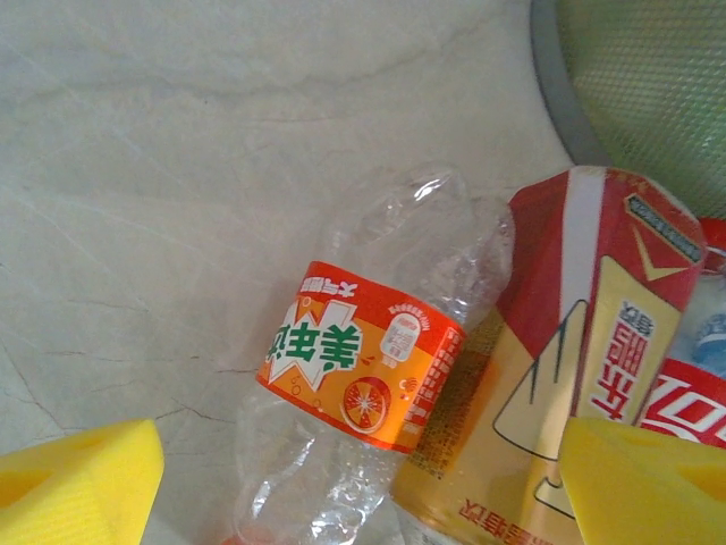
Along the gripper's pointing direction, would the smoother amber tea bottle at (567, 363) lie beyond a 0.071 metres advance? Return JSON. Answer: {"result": false}
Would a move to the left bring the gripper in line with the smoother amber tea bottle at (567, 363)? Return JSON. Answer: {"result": false}
